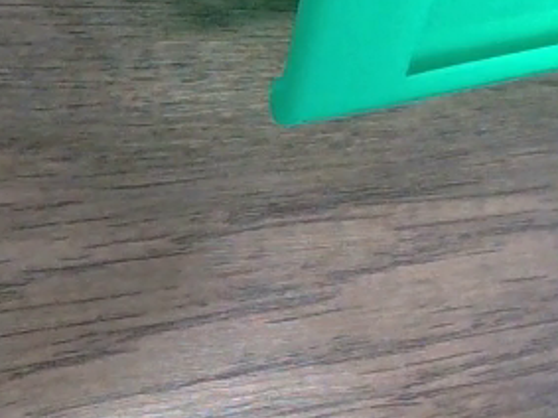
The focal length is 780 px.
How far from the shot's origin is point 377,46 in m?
0.099

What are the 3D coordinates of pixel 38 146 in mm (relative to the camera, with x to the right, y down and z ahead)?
(-38, -10, 121)

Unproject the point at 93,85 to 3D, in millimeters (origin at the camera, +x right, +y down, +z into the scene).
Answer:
(-30, -20, 124)

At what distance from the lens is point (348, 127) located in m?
0.142

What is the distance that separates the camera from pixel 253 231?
5.32 inches

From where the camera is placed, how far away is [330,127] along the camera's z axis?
0.141 meters

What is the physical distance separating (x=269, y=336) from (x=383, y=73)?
2.12 inches

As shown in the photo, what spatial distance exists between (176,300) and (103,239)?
0.016m

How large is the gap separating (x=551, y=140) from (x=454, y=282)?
0.118 feet

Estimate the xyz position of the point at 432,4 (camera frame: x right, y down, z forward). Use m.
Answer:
(0.019, -0.025, 0.099)

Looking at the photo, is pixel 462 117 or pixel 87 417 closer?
pixel 87 417

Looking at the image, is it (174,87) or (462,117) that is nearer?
(174,87)

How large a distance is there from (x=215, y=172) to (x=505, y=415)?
0.255ft

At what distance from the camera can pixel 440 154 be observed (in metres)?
0.150

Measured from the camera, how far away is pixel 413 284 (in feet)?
0.486

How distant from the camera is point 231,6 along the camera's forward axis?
133mm

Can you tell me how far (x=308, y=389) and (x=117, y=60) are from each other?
67 mm

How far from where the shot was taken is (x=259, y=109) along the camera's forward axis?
0.445 ft

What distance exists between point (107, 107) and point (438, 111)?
0.063 m

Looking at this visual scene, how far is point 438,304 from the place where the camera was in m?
0.150
